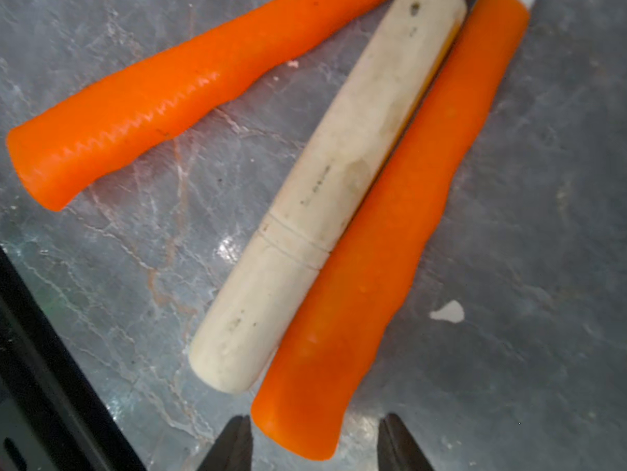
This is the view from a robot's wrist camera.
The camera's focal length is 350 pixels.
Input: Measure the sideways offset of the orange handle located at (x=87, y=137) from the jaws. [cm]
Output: left: 8.2 centimeters
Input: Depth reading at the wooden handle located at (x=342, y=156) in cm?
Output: 9.9 centimeters
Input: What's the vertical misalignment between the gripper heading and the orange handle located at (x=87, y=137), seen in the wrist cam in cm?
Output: up: 6.1 centimeters
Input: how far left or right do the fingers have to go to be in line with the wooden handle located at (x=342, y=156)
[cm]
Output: right: 0.7 centimeters
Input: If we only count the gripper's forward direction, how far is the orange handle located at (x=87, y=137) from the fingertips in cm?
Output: 6.2 centimeters
